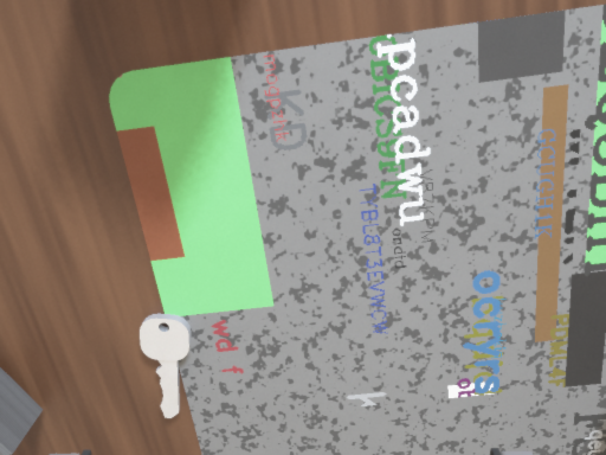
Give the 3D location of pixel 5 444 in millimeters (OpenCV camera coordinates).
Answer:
(-109, 80, 193)

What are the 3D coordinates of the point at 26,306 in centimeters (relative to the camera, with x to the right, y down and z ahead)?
(-10.5, 3.0, 20.0)

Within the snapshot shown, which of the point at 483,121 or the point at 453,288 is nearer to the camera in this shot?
the point at 483,121

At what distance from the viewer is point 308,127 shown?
6.78 inches

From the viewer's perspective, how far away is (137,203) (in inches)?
7.20

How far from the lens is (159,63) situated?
0.545 ft

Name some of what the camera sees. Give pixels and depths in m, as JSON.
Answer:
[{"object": "key", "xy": [167, 353], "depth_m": 0.201}]

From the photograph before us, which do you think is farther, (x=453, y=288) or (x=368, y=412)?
(x=368, y=412)

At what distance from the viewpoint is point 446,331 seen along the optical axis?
0.200 meters

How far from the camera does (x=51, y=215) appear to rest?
18.6 cm

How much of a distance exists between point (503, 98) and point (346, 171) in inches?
2.17

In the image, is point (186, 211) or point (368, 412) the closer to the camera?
point (186, 211)

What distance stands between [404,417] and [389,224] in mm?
86

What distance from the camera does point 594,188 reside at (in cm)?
17.8

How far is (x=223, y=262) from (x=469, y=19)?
0.375 feet

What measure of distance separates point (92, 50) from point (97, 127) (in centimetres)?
2.4

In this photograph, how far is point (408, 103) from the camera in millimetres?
169

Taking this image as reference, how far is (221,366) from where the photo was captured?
0.208m
